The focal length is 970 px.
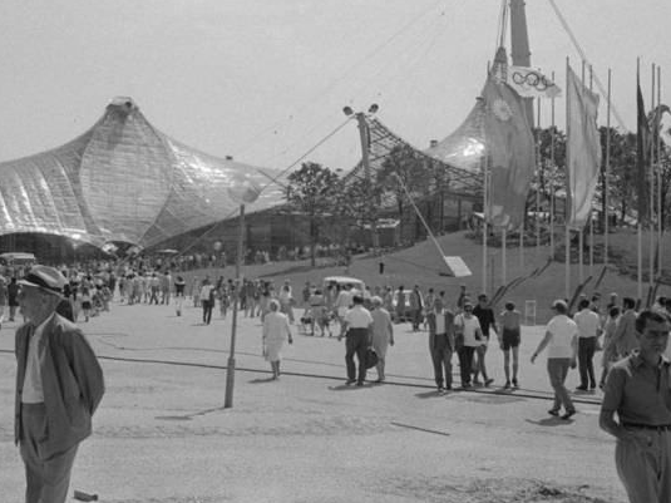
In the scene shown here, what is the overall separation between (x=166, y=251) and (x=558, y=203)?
101 ft

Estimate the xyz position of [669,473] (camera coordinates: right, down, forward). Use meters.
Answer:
(1.69, 1.13, 4.88)

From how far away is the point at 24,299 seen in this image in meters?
5.02

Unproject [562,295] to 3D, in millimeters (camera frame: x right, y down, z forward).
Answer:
(8089, 1564, 34291)

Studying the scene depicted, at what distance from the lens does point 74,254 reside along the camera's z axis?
79386 millimetres

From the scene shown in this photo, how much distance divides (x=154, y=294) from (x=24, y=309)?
118 ft

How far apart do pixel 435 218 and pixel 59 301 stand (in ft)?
218

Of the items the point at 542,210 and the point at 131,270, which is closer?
the point at 131,270

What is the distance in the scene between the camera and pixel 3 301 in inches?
987

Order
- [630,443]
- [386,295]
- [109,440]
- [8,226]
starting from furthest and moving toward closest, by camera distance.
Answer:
[8,226]
[386,295]
[109,440]
[630,443]

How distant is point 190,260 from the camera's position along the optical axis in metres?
60.2

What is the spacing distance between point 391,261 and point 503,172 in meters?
23.7

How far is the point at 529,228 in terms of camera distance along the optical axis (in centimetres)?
5410

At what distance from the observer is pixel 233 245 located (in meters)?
78.9

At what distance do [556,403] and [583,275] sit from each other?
2794cm

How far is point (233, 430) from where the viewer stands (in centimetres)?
985

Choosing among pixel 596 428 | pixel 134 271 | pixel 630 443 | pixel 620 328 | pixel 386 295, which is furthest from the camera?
pixel 134 271

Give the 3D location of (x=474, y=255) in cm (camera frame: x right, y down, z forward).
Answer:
(676, 18, 4681)

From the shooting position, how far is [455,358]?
63.6ft

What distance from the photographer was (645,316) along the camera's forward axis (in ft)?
17.0

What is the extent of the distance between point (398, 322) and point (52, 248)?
54825mm

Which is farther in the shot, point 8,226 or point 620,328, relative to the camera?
point 8,226

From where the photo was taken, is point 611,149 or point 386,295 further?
point 611,149
